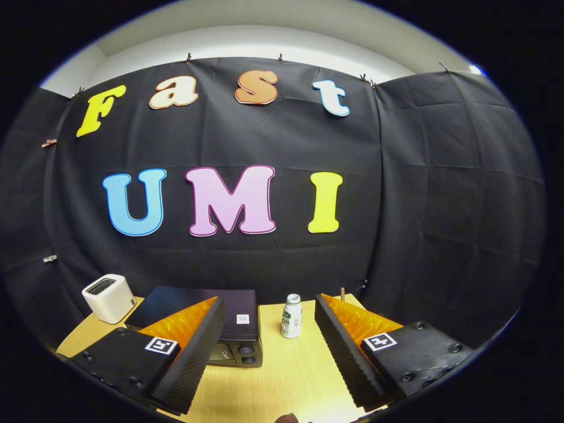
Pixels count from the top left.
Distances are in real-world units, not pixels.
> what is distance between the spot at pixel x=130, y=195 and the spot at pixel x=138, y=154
20.9 cm
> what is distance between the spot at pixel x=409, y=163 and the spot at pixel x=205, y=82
107.8 cm
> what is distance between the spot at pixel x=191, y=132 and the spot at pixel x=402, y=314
146.8 cm
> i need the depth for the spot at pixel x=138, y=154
61.4 cm
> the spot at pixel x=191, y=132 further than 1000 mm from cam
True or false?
false
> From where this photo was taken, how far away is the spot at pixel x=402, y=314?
76.1 cm
